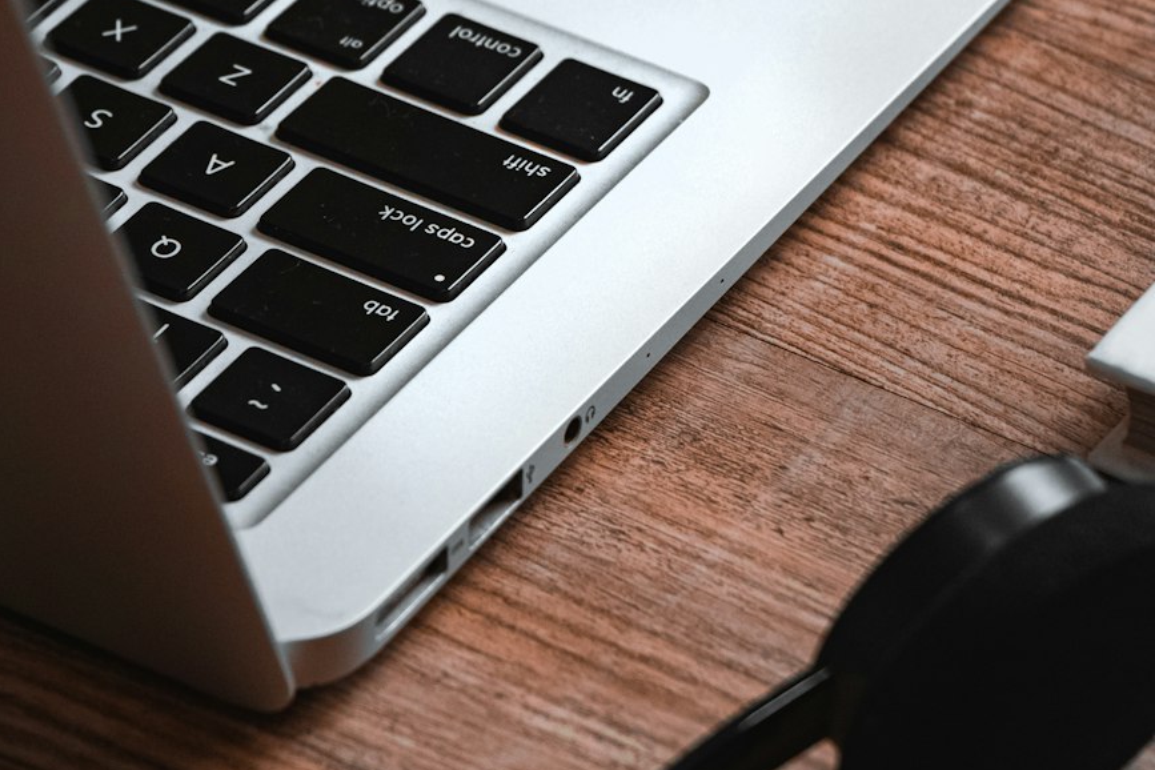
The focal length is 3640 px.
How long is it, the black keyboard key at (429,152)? 38 millimetres
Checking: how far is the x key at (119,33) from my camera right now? 515 millimetres
